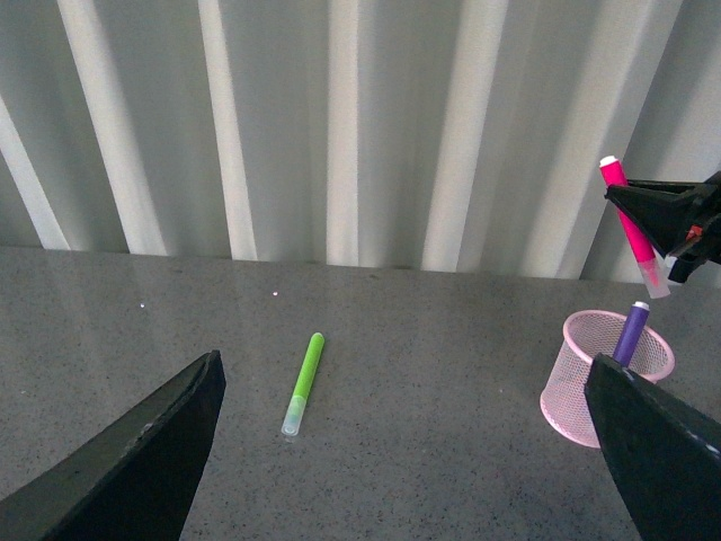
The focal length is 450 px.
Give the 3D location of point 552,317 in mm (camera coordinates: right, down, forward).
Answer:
(253, 53, 591)

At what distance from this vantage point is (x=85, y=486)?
61 mm

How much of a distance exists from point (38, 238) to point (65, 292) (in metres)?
0.179

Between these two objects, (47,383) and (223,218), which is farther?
(223,218)

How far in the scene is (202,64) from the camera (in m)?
0.551

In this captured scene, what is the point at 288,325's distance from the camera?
0.554m

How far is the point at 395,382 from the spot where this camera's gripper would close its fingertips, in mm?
386

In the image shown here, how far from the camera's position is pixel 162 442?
0.244 feet

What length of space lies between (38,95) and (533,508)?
2.413 ft

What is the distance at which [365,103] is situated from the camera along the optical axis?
0.533 metres

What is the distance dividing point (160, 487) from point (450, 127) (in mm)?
558

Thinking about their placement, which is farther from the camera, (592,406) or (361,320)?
(361,320)

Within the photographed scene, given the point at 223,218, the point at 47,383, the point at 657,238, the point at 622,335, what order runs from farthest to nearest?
1. the point at 223,218
2. the point at 47,383
3. the point at 622,335
4. the point at 657,238

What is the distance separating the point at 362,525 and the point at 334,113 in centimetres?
45.1

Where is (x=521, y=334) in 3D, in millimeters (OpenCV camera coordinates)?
(199, 71, 557)

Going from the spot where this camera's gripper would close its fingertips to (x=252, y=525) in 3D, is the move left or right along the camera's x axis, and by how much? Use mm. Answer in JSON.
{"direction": "left", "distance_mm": 91}

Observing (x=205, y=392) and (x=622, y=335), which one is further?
(x=622, y=335)

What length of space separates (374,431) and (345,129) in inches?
14.06

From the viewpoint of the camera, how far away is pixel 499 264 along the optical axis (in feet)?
2.351

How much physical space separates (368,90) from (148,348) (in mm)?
392

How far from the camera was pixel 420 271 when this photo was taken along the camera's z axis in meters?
0.676

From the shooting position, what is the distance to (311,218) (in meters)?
0.699

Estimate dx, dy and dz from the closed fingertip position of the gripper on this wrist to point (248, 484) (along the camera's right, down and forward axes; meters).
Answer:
(-0.102, 0.151, 0.271)

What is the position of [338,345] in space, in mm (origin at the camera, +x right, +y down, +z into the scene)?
(-25, 79, 524)

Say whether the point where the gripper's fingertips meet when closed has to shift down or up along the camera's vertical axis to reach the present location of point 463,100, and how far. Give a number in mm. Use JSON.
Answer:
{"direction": "up", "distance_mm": 232}

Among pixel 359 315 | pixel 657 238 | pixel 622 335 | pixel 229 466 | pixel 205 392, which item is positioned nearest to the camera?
pixel 205 392

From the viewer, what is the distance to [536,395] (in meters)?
0.469
